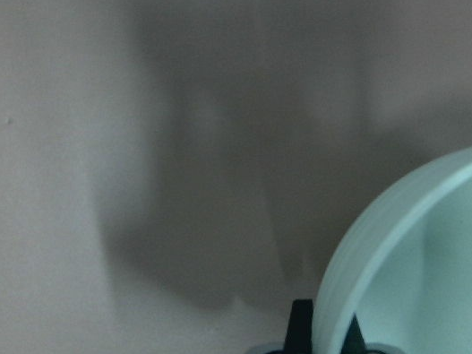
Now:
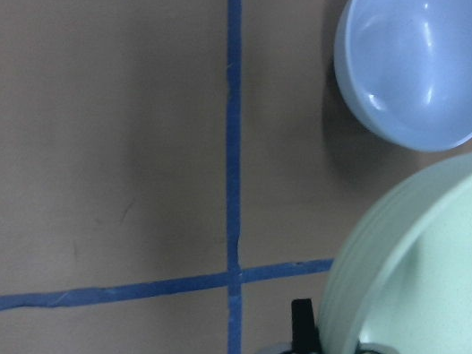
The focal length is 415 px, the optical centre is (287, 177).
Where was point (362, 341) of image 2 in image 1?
moved
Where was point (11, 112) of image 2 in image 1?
out of view
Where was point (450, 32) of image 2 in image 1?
out of view
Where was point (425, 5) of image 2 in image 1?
out of view
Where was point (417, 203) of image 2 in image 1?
moved
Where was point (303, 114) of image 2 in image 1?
out of view
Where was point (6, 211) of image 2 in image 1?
out of view
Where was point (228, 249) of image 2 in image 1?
out of view
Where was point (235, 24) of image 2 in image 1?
out of view
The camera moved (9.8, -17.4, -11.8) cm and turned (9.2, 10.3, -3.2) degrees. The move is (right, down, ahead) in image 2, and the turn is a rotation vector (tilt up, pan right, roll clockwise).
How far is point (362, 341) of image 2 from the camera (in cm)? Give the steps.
In image 1: it moved, so can't triangulate
Depth ≈ 15.8 cm
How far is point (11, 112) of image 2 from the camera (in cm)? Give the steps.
In image 1: out of view, so can't triangulate
Depth ≈ 24.1 cm
